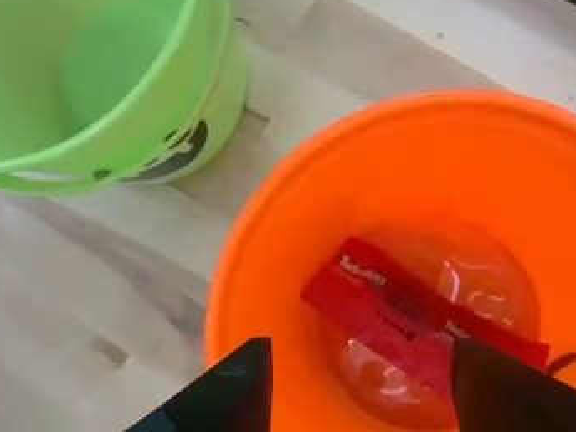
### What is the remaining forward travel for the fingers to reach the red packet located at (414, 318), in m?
0.132 meters.

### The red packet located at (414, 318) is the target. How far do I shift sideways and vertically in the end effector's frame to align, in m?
Right 0.031 meters, down 0.050 meters.

